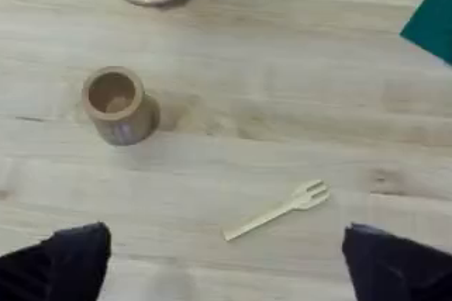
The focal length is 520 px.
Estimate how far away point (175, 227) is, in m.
0.497
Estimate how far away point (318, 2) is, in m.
0.578
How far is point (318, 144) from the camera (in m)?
0.524
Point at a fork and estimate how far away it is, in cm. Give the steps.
Position in the image: (278, 213)
Edges: (224, 237), (327, 185)
Span in pixels = sqrt((327 - 224)^2 + (237 - 185)^2) = 115 px
Real span: about 11.3 cm
Distance from the camera = focal length * real span / span in pixels = 520 * 11.3 / 115 = 51.1 cm
